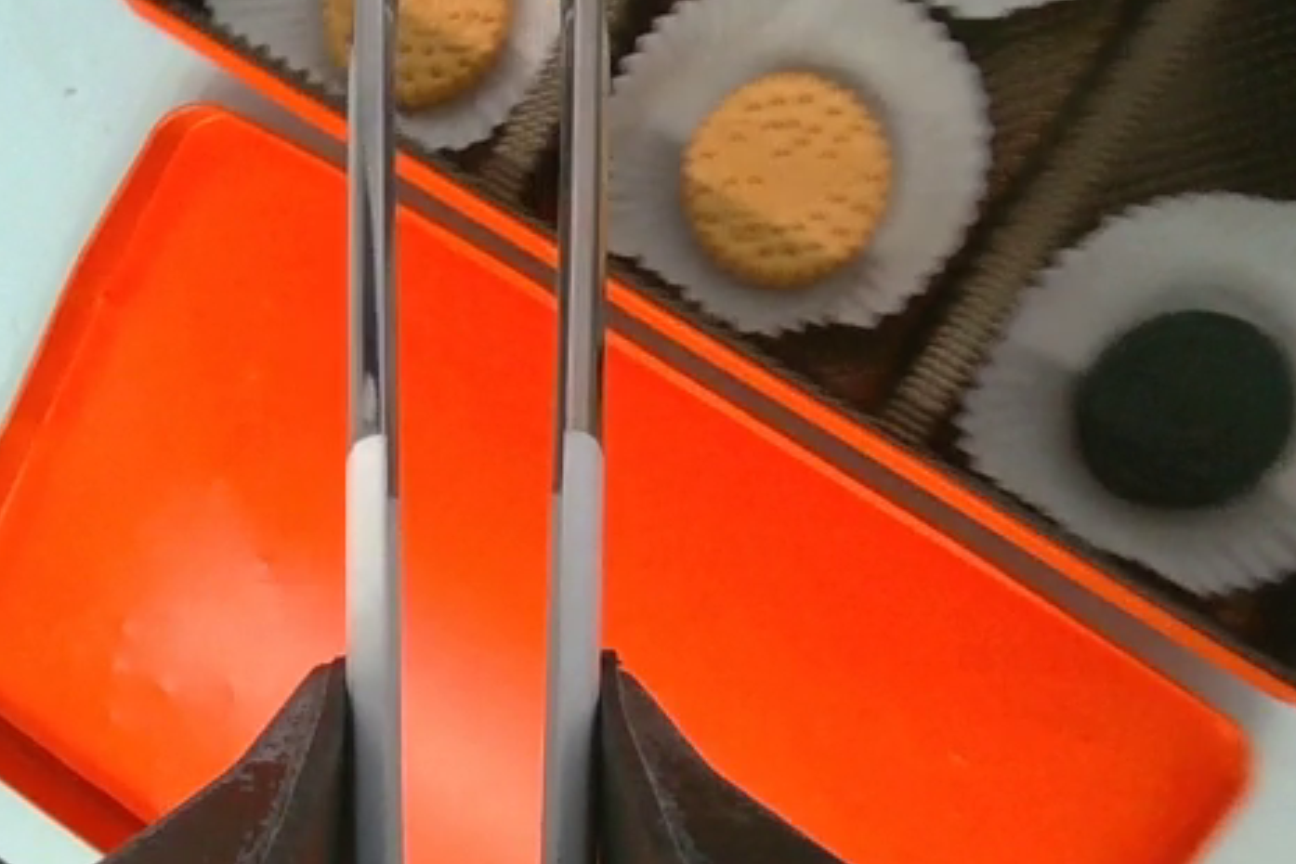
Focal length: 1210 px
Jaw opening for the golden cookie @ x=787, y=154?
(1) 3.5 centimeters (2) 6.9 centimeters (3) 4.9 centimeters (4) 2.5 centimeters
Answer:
3
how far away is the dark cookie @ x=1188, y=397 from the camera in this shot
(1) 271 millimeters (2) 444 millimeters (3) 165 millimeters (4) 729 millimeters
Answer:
1
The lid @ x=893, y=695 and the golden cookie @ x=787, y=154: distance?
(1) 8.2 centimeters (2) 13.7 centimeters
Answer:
2
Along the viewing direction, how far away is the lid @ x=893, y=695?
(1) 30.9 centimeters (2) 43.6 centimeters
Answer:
1
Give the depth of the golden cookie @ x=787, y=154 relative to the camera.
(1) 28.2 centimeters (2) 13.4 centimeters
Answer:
1
